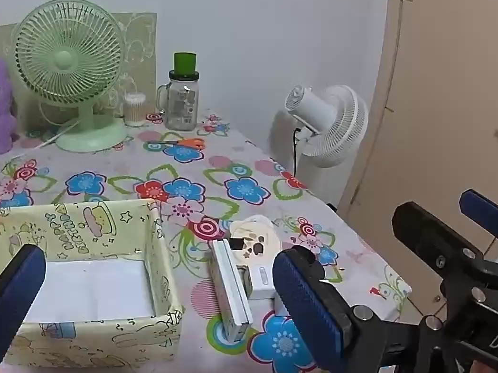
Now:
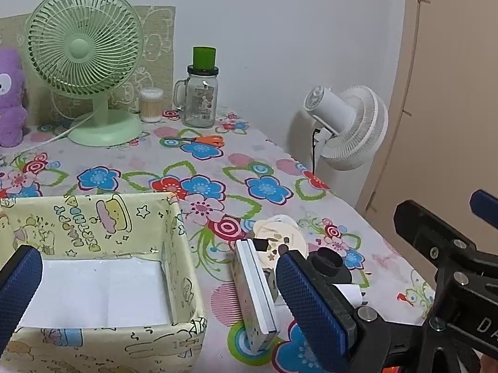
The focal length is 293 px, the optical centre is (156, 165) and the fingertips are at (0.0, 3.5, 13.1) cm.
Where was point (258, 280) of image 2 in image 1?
[233, 277]
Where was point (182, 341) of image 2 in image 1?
[161, 331]
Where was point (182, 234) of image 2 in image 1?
[160, 237]
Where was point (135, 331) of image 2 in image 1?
[119, 322]
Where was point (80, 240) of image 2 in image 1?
[70, 243]
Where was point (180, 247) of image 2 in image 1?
[158, 249]
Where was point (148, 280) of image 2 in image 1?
[132, 279]
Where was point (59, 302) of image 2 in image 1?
[53, 299]
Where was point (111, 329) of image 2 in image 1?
[100, 321]
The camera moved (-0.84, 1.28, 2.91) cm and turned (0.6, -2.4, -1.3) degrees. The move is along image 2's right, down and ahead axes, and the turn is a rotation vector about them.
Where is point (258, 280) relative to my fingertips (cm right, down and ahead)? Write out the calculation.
Same point in image 1: (233, 277)
Lens distortion: too large to triangulate
Estimated depth: about 26.1 cm
Right of the camera: about 10.1 cm
Down from the camera: about 11.4 cm
From the fingertips = (right, down, depth) - fingertips = (10.1, 11.4, 26.1) - (0.0, 3.5, 13.1) = (10.1, 7.9, 13.0) cm
Is that point where the fingertips would close? no
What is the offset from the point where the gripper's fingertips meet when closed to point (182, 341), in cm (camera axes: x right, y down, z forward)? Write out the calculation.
Same point in image 1: (161, 331)
Lens distortion: too large to triangulate
Estimated depth: about 17.1 cm
Right of the camera: about 1.7 cm
Down from the camera: about 11.8 cm
From the fingertips = (right, down, depth) - fingertips = (1.7, 11.8, 17.1) - (0.0, 3.5, 13.1) = (1.7, 8.3, 4.0) cm
Is that point where the fingertips would close? no
